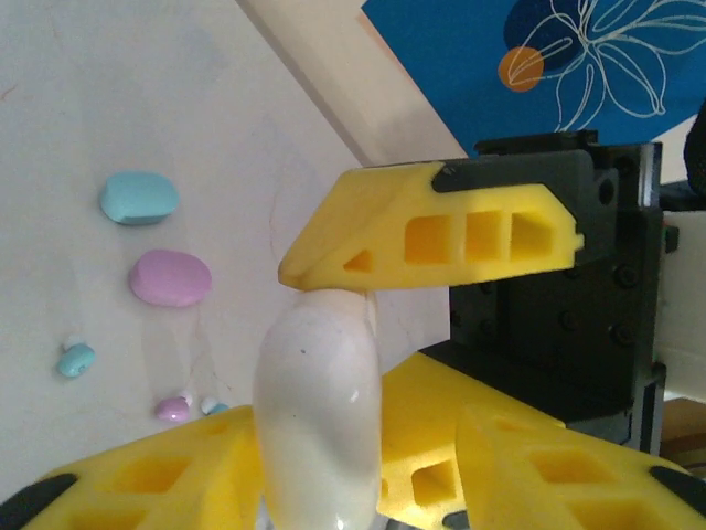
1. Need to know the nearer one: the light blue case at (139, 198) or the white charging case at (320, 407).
That would be the white charging case.
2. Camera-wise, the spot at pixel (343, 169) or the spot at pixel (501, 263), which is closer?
Pretty sure it's the spot at pixel (501, 263).
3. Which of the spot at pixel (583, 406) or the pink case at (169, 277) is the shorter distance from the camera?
The spot at pixel (583, 406) sits closer.
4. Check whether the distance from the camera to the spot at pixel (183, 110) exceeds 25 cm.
yes
